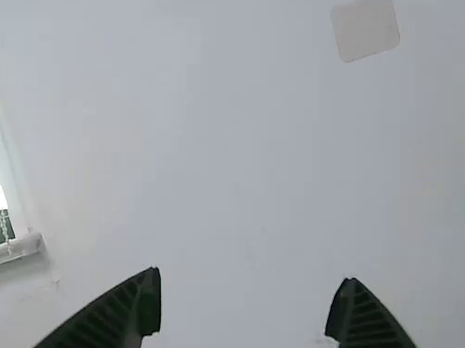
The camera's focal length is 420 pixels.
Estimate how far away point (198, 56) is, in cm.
49.3
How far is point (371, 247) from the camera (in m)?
0.436
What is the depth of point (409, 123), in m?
0.394
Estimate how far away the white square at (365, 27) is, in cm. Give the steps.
Actual size ≈ 5.2 cm
Opposite edges: (357, 0), (374, 53)
Size in the image = √((374 - 357)² + (53 - 0)²) = 56 px
Distance from the camera = focal length × actual size / size in the image = 420 × 5.2 / 56 = 39.0 cm
